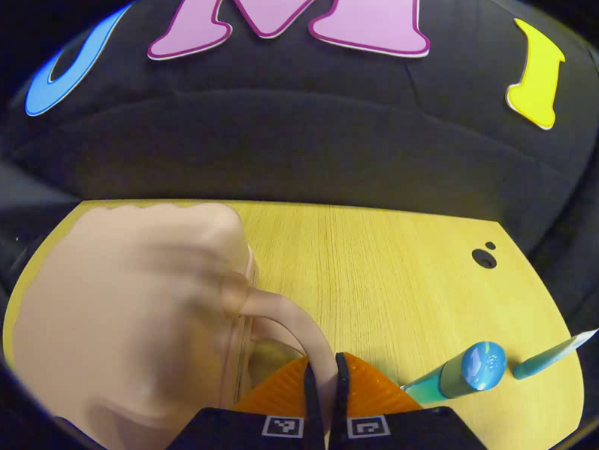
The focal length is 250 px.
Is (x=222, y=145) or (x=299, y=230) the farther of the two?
(x=299, y=230)

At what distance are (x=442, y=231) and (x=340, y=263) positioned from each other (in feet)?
0.77

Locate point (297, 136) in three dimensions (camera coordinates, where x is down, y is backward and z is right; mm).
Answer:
(-148, -338, -7)

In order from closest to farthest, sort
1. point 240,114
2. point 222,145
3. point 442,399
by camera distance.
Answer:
point 442,399 < point 240,114 < point 222,145

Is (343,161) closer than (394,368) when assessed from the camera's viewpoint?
No

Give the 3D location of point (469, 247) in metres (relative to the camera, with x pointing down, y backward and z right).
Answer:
(0.044, -0.381, 0.321)

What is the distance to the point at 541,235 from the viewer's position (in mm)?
430

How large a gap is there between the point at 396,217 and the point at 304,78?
333 mm

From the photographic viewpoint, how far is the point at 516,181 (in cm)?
34.0

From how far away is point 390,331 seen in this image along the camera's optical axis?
25.3 centimetres

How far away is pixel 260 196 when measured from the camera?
0.46m

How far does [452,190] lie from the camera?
0.39 meters

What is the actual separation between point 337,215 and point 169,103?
0.37m

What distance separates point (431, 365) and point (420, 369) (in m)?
0.02

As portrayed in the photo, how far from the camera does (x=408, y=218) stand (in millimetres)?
450

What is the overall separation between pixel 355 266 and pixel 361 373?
0.835 feet

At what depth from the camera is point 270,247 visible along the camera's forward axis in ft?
1.25

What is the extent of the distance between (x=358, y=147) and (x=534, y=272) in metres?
0.46

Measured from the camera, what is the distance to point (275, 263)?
353 millimetres

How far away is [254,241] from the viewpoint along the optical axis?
39.3cm

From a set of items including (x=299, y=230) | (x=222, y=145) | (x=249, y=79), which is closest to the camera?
(x=249, y=79)

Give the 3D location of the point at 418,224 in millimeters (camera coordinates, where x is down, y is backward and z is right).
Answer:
(-4, -437, 232)
